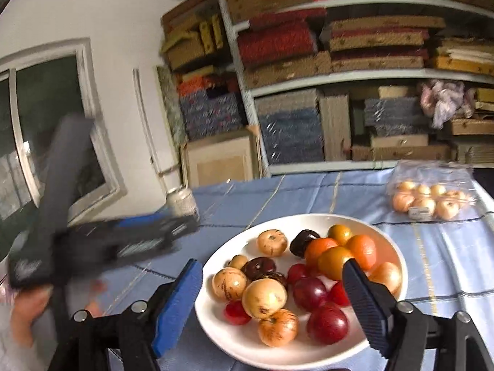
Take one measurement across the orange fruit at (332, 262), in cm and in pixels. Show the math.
Actual size ≈ 3.6 cm
Edges: (326, 276), (341, 246)
Size in the image = √((341 - 326)² + (276 - 246)²) = 34 px
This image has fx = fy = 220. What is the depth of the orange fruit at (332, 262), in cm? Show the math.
Distance = focal length × actual size / size in the image = 220 × 3.6 / 34 = 23.3 cm
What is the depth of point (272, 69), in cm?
112.7
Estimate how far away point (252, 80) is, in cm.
120.6
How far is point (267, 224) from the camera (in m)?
0.367
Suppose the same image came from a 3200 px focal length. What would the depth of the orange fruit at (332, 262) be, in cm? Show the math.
Distance = focal length × actual size / size in the image = 3200 × 3.6 / 34 = 338.8 cm
